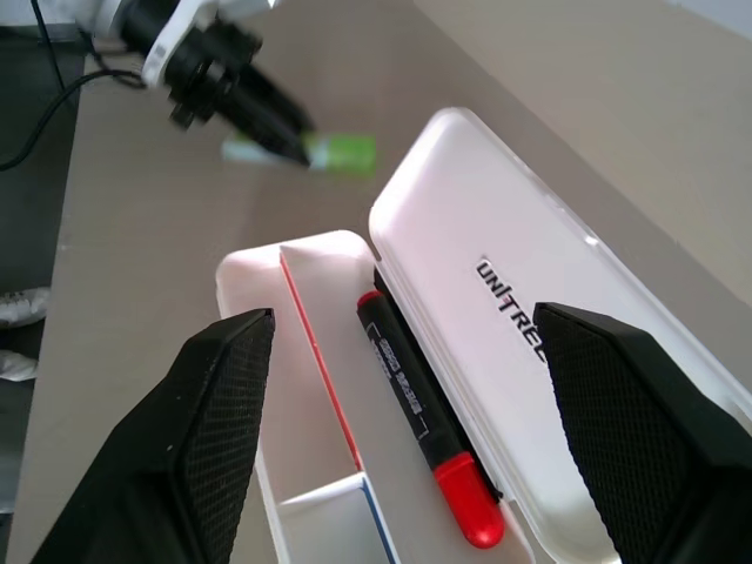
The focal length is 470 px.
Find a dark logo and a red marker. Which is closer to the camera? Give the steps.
Dark logo: at (502, 293), depth ≈ 20.7 cm
Red marker: at (474, 505), depth ≈ 18.6 cm
Comparison: 18.6 < 20.7
Closer: red marker
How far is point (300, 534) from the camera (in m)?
0.186
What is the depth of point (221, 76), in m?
0.261
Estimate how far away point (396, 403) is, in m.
0.224
